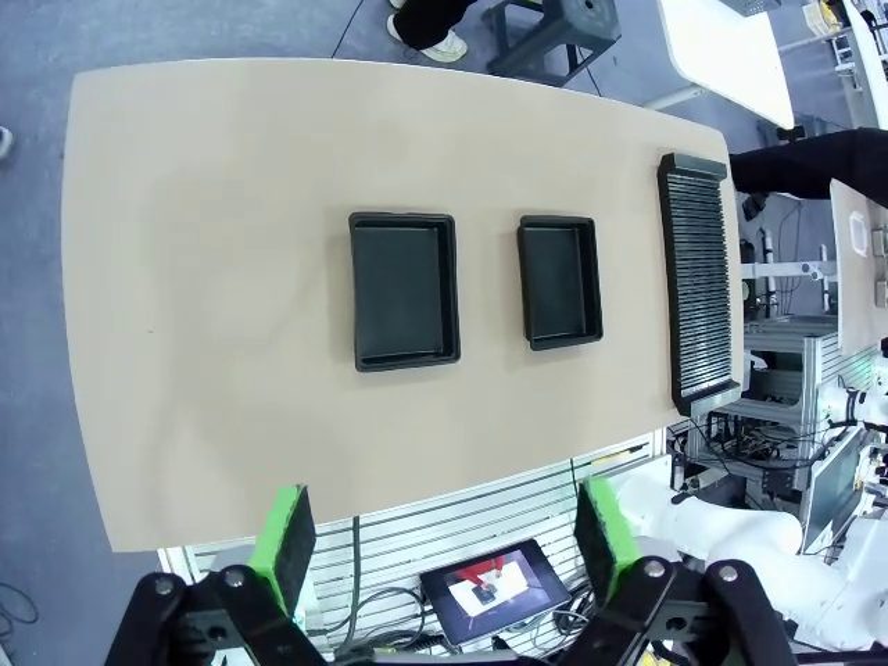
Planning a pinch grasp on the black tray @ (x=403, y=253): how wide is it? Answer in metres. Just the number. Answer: 0.128
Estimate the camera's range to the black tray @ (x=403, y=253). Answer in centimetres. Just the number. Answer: 63.0
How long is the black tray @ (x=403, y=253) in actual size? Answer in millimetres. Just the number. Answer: 189
